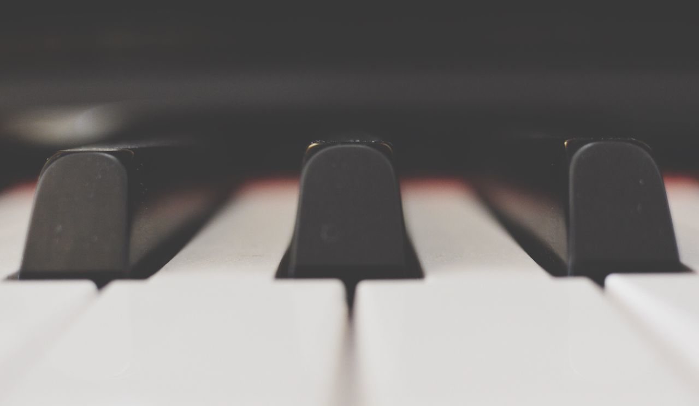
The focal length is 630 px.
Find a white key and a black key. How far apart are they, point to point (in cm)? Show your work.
White key: pixel (197, 345), depth ~ 5.0 cm
Black key: pixel (119, 210), depth ~ 6.4 cm
Offset across the image ~ 1.6 cm
Depth offset = 6.4 - 5.0 = 1.4 cm
Distance = sqrt(offset across the image**2 + depth offset**2) = sqrt(1.6**2 + 1.4**2) = 2.1 cm
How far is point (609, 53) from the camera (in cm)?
8.6
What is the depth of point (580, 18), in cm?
8.4
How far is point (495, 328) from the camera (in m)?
0.05
